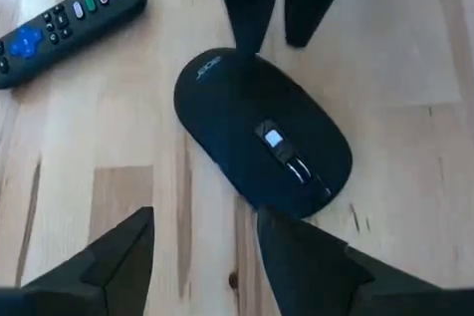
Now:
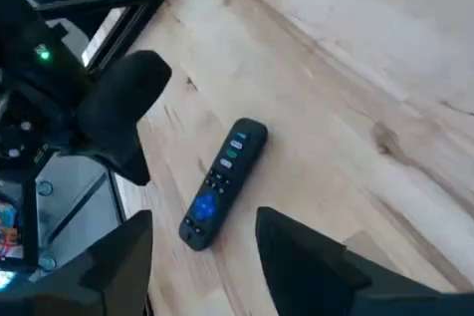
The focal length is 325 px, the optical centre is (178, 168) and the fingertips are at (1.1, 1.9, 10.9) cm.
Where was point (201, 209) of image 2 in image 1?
[20, 43]
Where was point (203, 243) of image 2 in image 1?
[3, 83]
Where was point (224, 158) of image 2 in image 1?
[79, 3]
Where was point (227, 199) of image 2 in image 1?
[59, 53]
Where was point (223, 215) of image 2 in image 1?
[45, 67]
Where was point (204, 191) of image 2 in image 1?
[34, 25]
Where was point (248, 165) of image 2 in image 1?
[102, 29]
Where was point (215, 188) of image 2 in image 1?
[49, 30]
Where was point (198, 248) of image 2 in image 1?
out of view
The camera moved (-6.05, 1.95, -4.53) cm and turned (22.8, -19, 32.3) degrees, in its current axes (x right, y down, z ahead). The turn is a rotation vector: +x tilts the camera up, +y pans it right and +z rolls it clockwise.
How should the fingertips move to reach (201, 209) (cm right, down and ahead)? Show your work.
Match in image 1: (20, 43)
Lens distortion: small
Without the rotation = (20, 43) rotated by (-22.8, 19, -32.3) degrees = (135, 240)
Parallax in x = 135 − 201 = -66 px
Pixels from centre = 135 − 178 = -43 px
Depth = (focal length × move right − pixels from centre × move ahead) / parallax = (325 × (-6.05) − (-43) × (-4.53)) / (-66) = (-1966.25 − 194.79) / (-66) = -2161.04 / (-66) = 32.7 cm
Right of the camera = (x − centre x) × depth / focal length = (201 − 178) × 32.7 / 325 = 2.3 cm
Down from the camera = (y − centre y) × depth / focal length = (209 − 168) × 32.7 / 325 = 4.1 cm
From the fingertips = (right, down, depth) − fingertips = (2.3, 4.1, 32.7) − (1.1, 1.9, 10.9) = (1.2, 2.2, 21.8) cm
Between the fingers? no
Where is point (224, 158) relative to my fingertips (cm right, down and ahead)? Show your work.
Match in image 1: (79, 3)
Lens distortion: small
Without the rotation = (79, 3) rotated by (-22.8, 19, -32.3) degrees = (160, 183)
Parallax in x = 160 − 224 = -64 px
Pixels from centre = 160 − 178 = -18 px
Depth = (focal length × move right − pixels from centre × move ahead) / parallax = (325 × (-6.05) − (-18) × (-4.53)) / (-64) = (-1966.25 − 81.54) / (-64) = -2047.79 / (-64) = 32.0 cm
Right of the camera = (x − centre x) × depth / focal length = (224 − 178) × 32.0 / 325 = 4.5 cm
Down from the camera = (y − centre y) × depth / focal length = (158 − 168) × 32.0 / 325 = -1.0 cm
From the fingertips = (right, down, depth) − fingertips = (4.5, -1.0, 32.0) − (1.1, 1.9, 10.9) = (3.4, -2.9, 21.1) cm
Between the fingers? no
